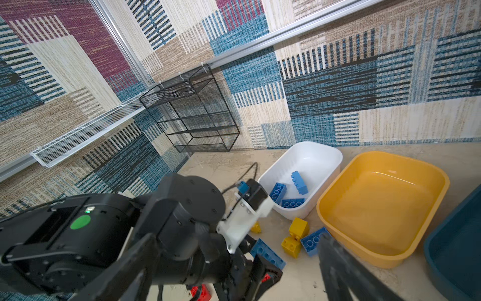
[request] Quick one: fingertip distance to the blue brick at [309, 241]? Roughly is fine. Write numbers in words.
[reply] fourteen inches
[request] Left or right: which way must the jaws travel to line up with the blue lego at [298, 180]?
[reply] right
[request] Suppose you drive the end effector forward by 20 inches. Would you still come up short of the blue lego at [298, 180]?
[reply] no
